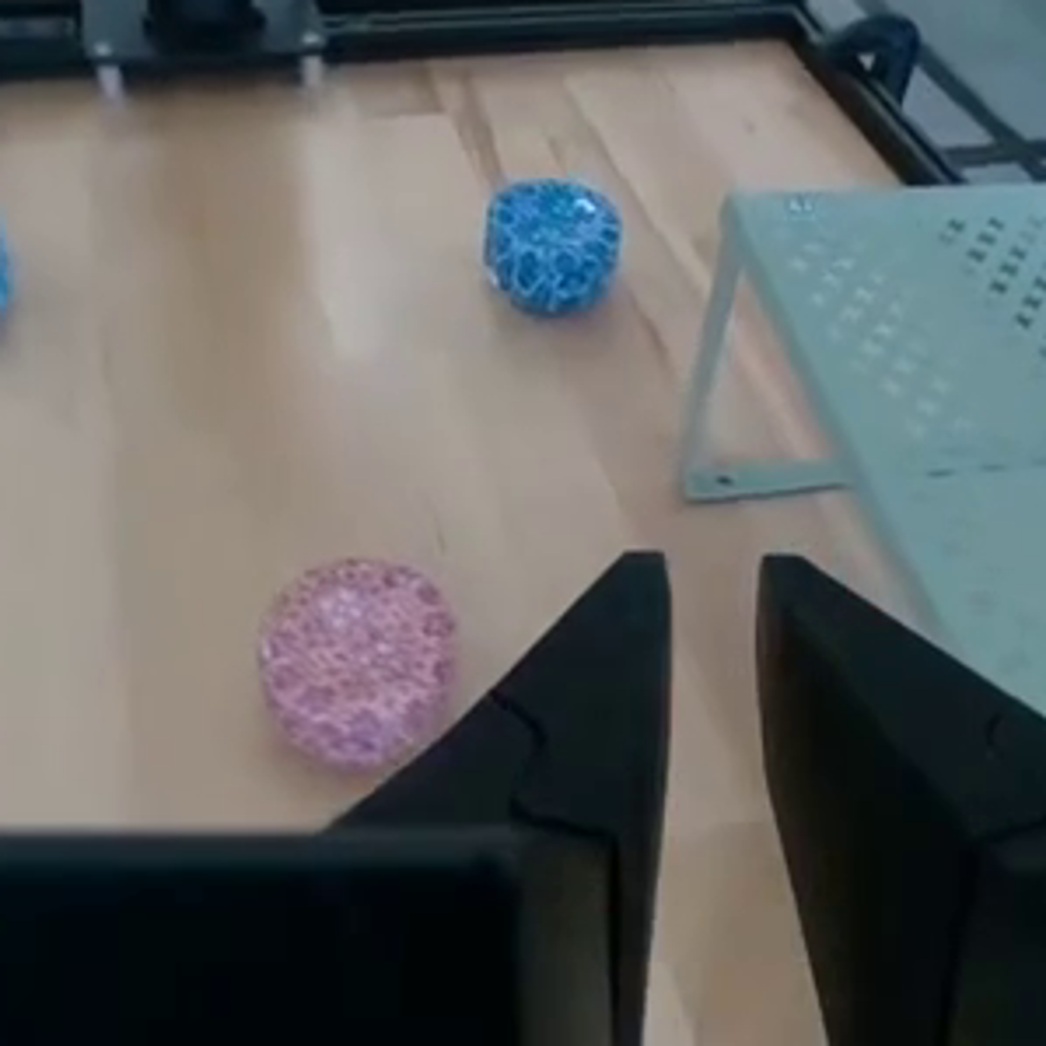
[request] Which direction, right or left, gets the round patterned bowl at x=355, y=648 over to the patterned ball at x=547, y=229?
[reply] right
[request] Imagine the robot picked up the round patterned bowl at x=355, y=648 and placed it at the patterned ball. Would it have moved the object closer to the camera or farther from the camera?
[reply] farther
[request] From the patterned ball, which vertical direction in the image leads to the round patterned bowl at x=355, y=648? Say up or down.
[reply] down
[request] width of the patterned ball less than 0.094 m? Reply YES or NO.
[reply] YES
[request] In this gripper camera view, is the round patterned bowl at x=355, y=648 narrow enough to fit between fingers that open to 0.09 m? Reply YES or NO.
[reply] YES
